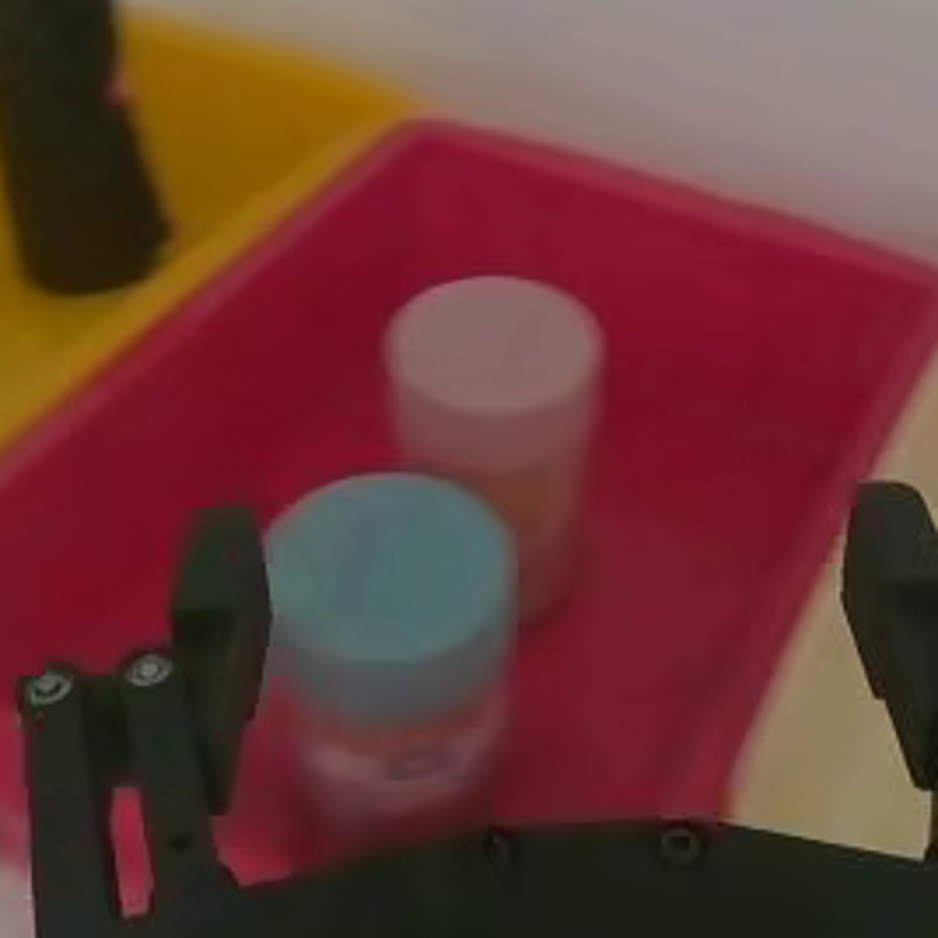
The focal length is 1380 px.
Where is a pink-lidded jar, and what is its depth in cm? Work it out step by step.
Pixel: (488, 355)
Opposite edges: (397, 433), (588, 455)
Apparent size = sqrt((588 - 397)^2 + (455 - 433)^2) = 192 px
Actual size ≈ 4.6 cm
Depth = focal length * actual size / apparent size = 1380 * 4.6 / 192 = 33.1 cm
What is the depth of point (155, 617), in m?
0.361
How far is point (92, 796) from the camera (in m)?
0.141
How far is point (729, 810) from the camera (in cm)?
23.6
